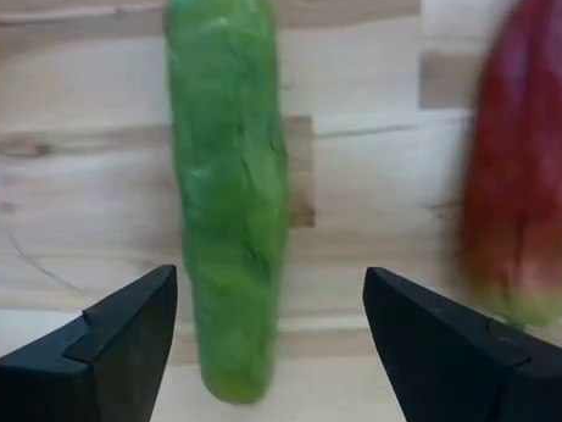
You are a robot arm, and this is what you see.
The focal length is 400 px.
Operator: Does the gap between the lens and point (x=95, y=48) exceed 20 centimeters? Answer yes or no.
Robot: no
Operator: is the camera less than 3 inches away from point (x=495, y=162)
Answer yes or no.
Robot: no
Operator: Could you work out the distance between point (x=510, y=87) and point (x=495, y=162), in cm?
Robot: around 2.5 centimeters
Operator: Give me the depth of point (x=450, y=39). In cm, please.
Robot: around 15.1 centimeters
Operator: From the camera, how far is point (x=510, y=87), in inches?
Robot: around 5.5 inches
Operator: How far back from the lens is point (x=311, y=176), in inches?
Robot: around 6.2 inches
